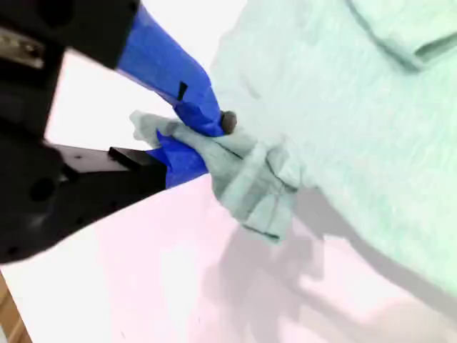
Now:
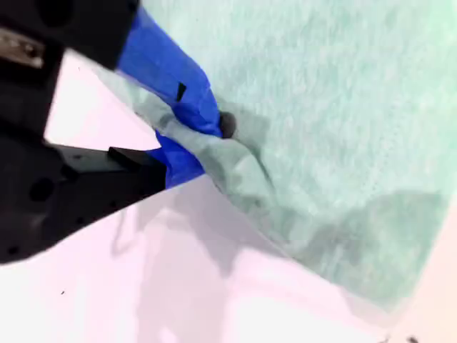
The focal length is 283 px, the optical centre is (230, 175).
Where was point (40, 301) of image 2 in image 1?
out of view
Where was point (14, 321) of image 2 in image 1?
out of view
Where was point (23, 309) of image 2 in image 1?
out of view
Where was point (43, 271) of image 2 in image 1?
out of view
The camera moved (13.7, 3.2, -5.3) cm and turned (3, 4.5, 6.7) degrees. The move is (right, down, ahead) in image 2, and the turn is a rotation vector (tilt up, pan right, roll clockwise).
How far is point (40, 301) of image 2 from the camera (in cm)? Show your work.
Match in image 1: out of view, so can't triangulate
Depth ≈ 19.1 cm
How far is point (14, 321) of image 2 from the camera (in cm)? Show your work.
Match in image 1: out of view, so can't triangulate
Depth ≈ 20.4 cm
